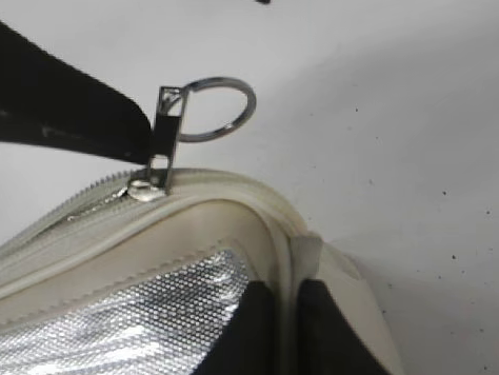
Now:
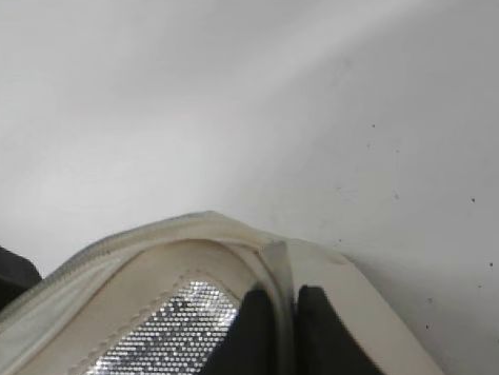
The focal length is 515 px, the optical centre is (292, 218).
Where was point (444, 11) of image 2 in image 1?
[490, 16]
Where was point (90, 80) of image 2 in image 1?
[109, 27]
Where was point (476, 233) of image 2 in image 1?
[486, 247]
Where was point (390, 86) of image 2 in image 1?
[421, 84]
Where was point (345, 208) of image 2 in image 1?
[356, 200]
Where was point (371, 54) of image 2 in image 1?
[407, 48]
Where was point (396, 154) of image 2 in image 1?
[417, 154]
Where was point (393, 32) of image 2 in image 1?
[433, 29]
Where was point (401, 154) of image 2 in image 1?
[422, 155]
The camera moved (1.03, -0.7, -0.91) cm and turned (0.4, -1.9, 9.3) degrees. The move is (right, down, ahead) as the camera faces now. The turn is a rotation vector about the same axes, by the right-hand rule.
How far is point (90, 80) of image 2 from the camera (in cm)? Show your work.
Same point in image 1: (109, 27)
Lens distortion: small
Without the rotation = (109, 27) rotated by (-0.4, 1.9, -9.3) degrees = (101, 64)
Disparity in y = 64 - 80 = -16 px
Pixels from centre = 64 - 218 = -154 px
Depth = (focal length * move down - pixels from centre * move ahead) / disparity = (515 * (-0.7) - (-154) * (-0.91)) / (-16) = (-360.5 - 140.14) / (-16) = -500.64 / (-16) = 31.3 cm
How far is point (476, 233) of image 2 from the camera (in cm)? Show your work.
Same point in image 1: (486, 247)
Lens distortion: small
Without the rotation = (486, 247) rotated by (-0.4, 1.9, -9.3) degrees = (508, 217)
Disparity in x = 508 - 476 = 32 px
Pixels from centre = 508 - 292 = 216 px
Depth = (focal length * move right - pixels from centre * move ahead) / disparity = (515 * 1.03 - 216 * (-0.91)) / 32 = (530.45 - (-196.56)) / 32 = 727.01 / 32 = 22.7 cm
